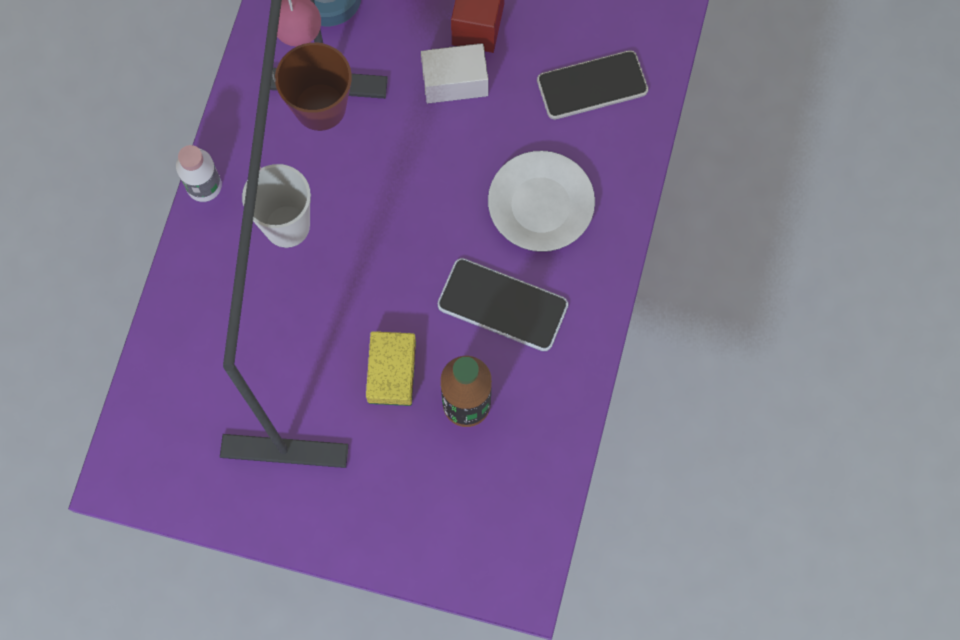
Judge whether the point at (581, 77) lies more than 4 meters away from the camera.
No
Under 0.9 meters from the camera, the bottle at pixel (198, 173)?
No
Looking at this photo, what's the depth of the plate at pixel (541, 201)? Roughly is fine. Use a full sentence.
The camera is separated from the plate at pixel (541, 201) by 2.0 meters.
Can you tell me which is farther away, the block at pixel (454, 73) or the point at (104, 93)? Use a full sentence.
Ranking the block at pixel (454, 73) and the point at (104, 93) by depth, the farther comes out as the point at (104, 93).
Depth reading at the point at (831, 577)? Roughly is fine. Use a full sentence.
The point at (831, 577) appears at a camera distance of 2.6 meters.
The point at (621, 428) vs the point at (175, 277), which is nearer the lens? Use a full sentence.
Of the point at (621, 428) and the point at (175, 277), the shallower in depth is the point at (175, 277).
Is the separation between the point at (159, 616) and the camera under 5 meters?
Yes
Could you estimate how far the point at (259, 440) is from the camera? Roughly is fine. Use a full sentence.
The image puts the point at (259, 440) at a depth of 1.9 meters.
